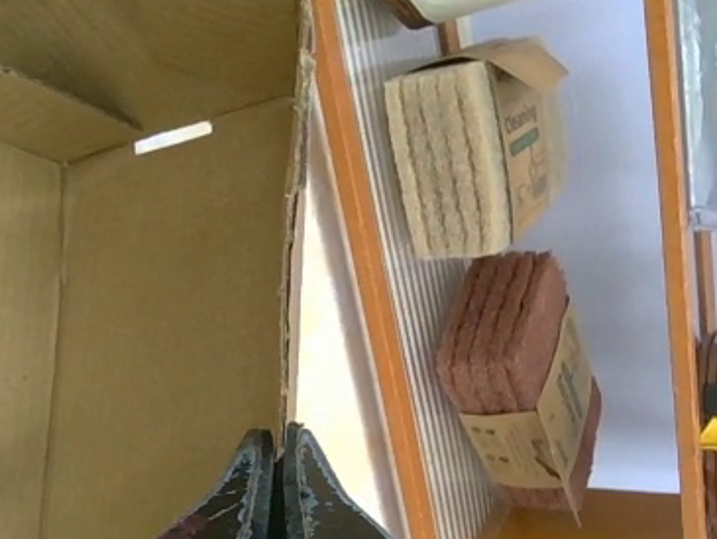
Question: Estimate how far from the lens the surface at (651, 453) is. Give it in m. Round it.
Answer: 0.61

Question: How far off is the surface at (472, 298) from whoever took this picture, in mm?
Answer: 482

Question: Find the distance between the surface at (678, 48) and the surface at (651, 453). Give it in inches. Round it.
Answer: 13

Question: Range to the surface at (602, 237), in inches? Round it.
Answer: 24

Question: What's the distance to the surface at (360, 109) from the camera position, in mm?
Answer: 420

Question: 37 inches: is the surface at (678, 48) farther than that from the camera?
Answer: Nope

